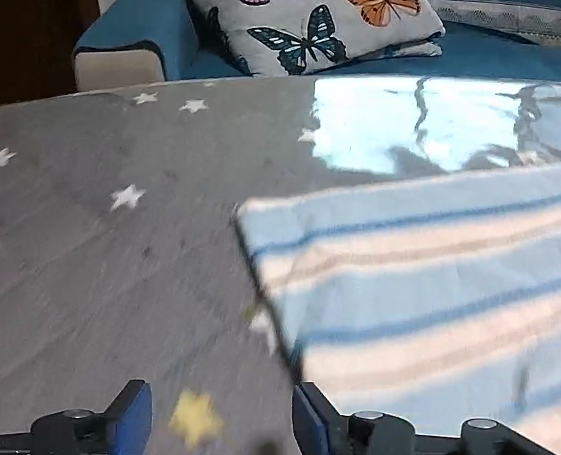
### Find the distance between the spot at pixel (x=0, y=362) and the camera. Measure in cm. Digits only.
21.8

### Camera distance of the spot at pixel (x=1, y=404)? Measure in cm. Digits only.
19.9

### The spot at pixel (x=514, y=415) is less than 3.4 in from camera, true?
No

